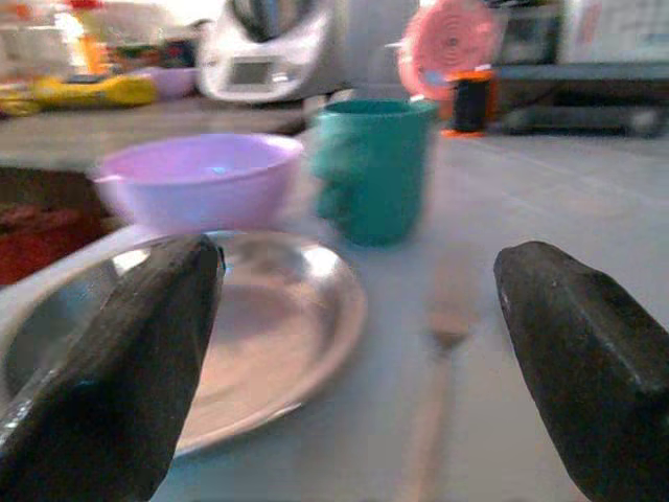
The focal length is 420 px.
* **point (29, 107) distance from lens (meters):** 0.944
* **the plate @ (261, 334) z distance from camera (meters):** 0.213
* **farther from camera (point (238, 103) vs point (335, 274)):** point (238, 103)
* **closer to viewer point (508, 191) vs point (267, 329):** point (267, 329)
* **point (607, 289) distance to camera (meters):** 0.071
